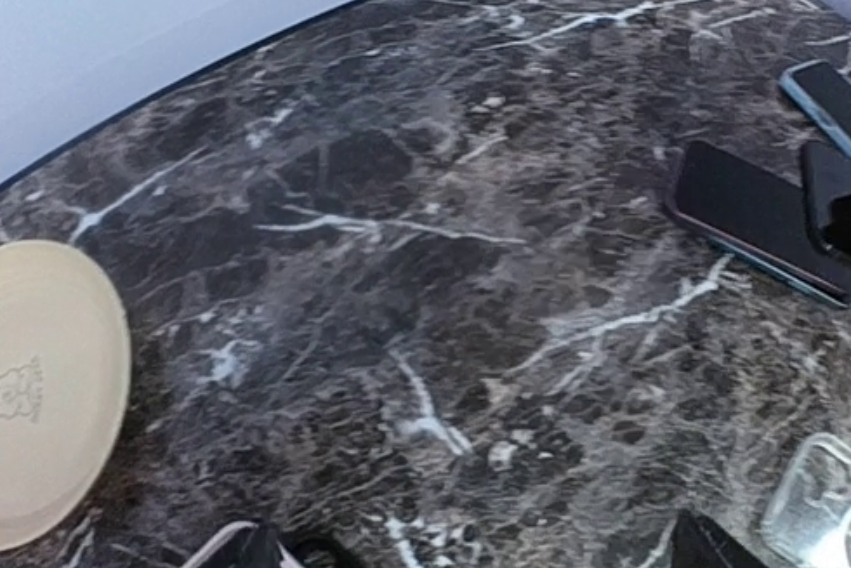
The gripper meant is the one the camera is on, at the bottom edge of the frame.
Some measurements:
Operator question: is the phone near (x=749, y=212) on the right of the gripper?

Yes

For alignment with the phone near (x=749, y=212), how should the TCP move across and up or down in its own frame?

Right 0.186 m and down 0.044 m

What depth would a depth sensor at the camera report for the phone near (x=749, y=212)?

0.366 m

